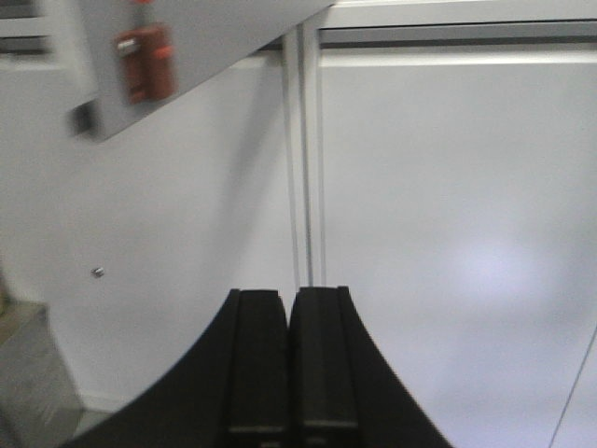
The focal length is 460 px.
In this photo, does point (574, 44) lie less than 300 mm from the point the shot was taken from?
no

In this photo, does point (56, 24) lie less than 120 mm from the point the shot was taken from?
no

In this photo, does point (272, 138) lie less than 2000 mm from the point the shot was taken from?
yes

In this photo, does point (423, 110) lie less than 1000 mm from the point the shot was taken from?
yes

